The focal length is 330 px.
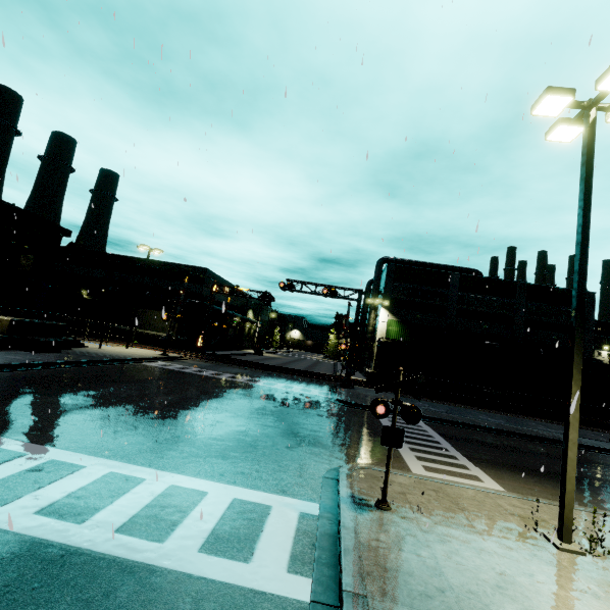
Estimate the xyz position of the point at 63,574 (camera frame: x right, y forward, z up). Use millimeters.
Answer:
(-3104, 4307, -3492)

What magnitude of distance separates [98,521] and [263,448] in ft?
17.6

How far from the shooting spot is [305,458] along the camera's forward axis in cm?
1000

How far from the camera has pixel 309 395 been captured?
2268 cm

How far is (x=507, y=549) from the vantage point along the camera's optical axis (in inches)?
239

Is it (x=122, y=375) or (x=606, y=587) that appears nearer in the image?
(x=606, y=587)

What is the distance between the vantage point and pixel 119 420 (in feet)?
35.4

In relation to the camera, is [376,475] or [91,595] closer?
[91,595]

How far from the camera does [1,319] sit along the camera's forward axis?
63.2ft

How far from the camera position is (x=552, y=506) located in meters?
8.54

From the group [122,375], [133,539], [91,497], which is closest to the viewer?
[133,539]

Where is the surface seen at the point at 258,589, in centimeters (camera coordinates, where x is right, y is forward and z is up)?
(-63, 455, -394)

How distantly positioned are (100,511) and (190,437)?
14.9 feet

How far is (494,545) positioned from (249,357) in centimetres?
4621

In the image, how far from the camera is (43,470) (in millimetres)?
6860

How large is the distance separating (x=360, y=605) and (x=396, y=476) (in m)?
5.19

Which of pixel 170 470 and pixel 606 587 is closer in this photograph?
pixel 606 587

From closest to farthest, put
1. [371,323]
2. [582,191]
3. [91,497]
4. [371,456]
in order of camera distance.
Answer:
[91,497]
[582,191]
[371,456]
[371,323]

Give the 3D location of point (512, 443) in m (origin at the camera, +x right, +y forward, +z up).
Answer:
(11.29, 17.45, -7.55)

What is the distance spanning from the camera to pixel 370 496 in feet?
24.4

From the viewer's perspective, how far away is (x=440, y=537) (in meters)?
6.13

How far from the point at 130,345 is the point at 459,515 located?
34.1 metres

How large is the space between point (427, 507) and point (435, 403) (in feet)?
78.4
